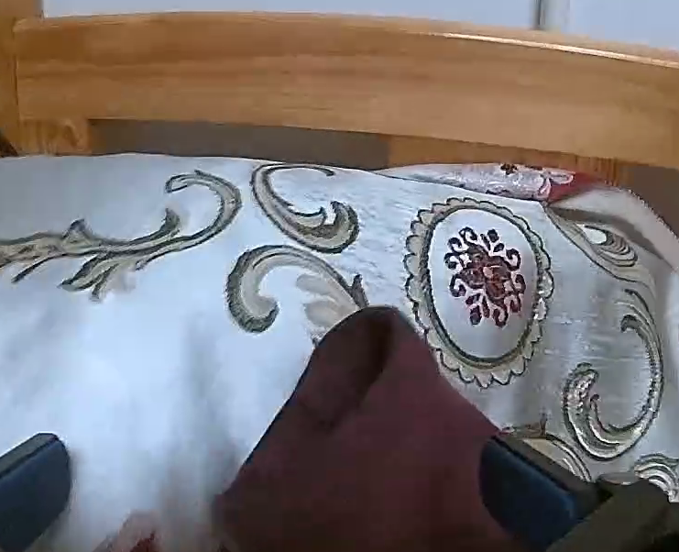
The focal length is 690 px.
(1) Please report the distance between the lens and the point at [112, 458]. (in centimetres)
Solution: About 18.1 cm
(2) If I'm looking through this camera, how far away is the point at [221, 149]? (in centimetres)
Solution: About 35.5 cm
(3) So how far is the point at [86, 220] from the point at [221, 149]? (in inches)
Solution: About 4.9 in
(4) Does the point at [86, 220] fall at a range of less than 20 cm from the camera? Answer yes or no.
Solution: No
